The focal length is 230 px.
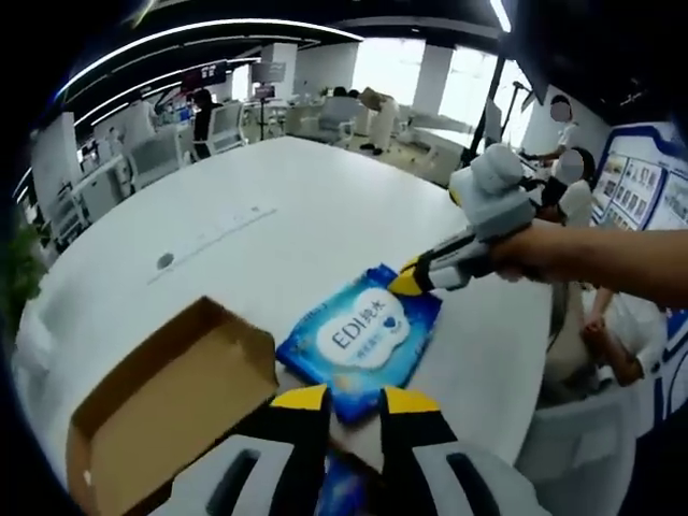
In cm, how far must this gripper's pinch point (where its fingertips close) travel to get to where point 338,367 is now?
8.8

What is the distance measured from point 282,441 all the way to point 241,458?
1.6 cm

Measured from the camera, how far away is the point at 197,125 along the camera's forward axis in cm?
139.7

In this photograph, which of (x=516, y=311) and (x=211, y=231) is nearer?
(x=516, y=311)

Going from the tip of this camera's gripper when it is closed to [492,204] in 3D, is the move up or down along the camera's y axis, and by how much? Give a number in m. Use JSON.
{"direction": "up", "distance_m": 0.115}

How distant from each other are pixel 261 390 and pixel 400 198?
1.689ft

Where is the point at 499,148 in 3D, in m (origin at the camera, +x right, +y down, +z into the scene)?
(0.118, -0.110, 0.136)

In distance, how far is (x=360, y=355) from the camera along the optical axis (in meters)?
0.216

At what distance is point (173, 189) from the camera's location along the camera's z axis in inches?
19.27

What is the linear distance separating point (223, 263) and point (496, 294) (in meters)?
0.464

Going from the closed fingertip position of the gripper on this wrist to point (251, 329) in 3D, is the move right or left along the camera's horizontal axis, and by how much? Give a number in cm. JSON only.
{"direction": "left", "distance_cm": 7.2}

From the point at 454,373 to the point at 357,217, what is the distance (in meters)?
0.331

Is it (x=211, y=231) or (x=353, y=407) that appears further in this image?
(x=211, y=231)

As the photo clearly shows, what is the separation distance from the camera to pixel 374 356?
21.7cm

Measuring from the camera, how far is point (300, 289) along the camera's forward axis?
12.05 inches

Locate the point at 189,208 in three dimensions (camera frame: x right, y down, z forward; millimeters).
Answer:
(-403, -181, 423)

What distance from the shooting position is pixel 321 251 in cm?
36.2

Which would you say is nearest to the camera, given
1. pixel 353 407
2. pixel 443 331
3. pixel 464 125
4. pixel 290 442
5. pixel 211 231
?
pixel 290 442

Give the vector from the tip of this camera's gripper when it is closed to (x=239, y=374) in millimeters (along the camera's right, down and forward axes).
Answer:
(-90, 22, 29)

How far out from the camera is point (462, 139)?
70.91 inches

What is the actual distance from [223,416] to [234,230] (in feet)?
1.145

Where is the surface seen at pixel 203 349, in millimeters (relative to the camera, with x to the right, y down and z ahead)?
(-161, 72, 195)

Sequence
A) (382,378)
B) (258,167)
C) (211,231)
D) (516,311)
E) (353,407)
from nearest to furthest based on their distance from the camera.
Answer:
(353,407) → (382,378) → (516,311) → (211,231) → (258,167)

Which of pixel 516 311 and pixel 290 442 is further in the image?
pixel 516 311

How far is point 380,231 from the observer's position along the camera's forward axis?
418 mm

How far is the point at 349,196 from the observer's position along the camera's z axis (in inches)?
19.72

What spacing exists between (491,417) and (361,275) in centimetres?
25.0
